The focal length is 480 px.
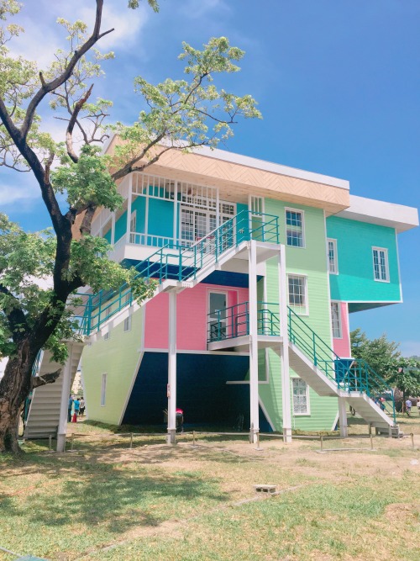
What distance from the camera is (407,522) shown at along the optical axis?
672 cm

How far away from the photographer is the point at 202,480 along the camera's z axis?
967cm

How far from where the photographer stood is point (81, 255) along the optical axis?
1304 cm

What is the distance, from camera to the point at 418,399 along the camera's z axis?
3947 cm

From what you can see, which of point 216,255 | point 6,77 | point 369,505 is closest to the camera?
point 369,505

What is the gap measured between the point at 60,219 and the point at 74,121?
3568mm

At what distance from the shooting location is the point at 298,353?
1739cm

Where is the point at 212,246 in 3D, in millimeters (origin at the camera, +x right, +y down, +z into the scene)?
(82, -1341, 18859)

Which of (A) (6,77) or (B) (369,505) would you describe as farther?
(A) (6,77)

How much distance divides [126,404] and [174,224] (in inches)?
294

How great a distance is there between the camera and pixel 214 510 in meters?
7.38

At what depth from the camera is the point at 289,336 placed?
18750 mm

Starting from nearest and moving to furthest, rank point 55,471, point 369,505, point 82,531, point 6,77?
point 82,531 → point 369,505 → point 55,471 → point 6,77

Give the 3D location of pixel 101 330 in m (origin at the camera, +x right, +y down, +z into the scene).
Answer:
(-3.37, 1.56, 15.00)

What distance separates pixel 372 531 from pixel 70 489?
5.39 m

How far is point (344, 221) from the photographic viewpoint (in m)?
24.8

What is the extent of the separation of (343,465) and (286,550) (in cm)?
631

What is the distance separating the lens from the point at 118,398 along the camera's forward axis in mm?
20547

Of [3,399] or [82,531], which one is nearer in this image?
[82,531]

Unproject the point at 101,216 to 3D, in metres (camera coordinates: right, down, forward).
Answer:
(-5.01, -2.94, 22.31)

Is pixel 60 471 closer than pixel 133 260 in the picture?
Yes

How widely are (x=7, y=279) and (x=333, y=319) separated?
1545cm

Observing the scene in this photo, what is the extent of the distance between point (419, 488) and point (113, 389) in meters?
14.9
